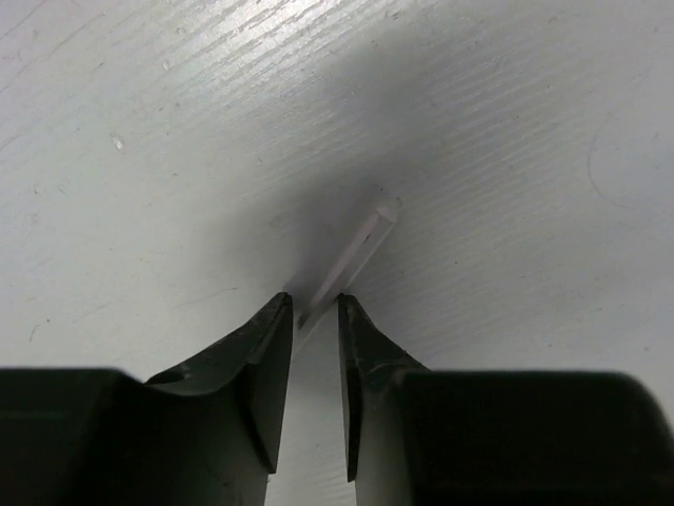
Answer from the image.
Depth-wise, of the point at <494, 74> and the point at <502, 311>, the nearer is the point at <494, 74>.
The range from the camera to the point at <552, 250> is 5 inches.
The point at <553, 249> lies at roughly 5 inches from the camera.
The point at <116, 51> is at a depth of 5 inches.
